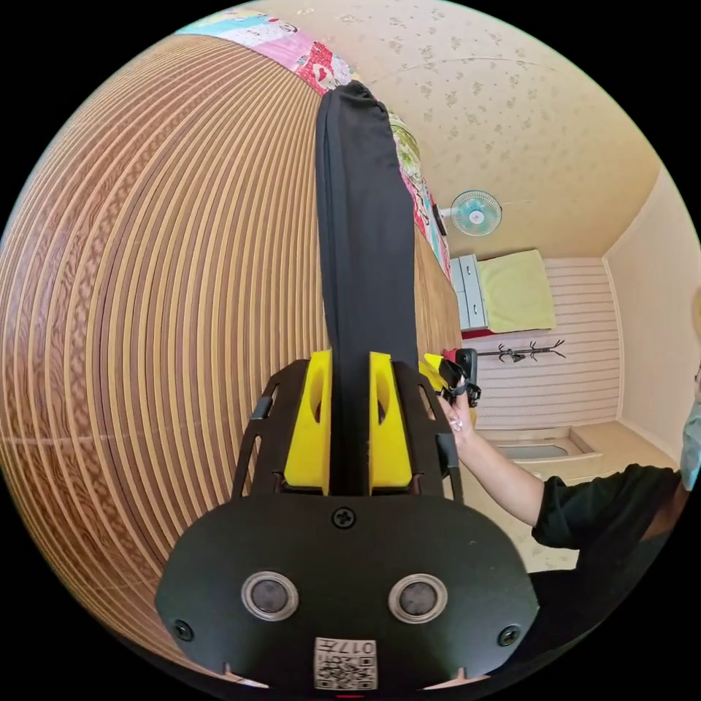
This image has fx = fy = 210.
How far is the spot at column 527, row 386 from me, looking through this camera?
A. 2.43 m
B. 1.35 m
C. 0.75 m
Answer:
A
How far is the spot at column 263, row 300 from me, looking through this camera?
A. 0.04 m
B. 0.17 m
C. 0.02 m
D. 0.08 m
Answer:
B
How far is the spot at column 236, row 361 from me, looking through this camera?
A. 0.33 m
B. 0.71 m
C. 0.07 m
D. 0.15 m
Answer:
D
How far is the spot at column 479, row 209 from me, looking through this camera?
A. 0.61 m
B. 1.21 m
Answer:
B
